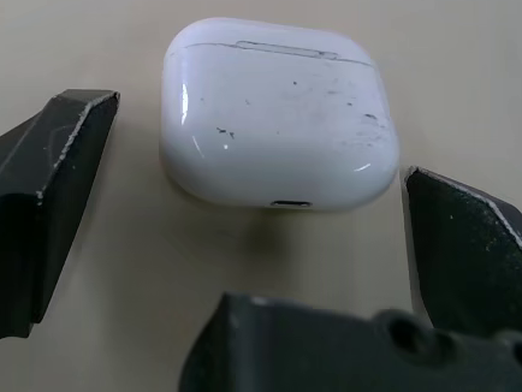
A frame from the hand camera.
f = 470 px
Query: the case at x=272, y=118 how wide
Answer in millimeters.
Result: around 46 millimeters
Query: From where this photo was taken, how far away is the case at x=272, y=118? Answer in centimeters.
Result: around 9.0 centimeters
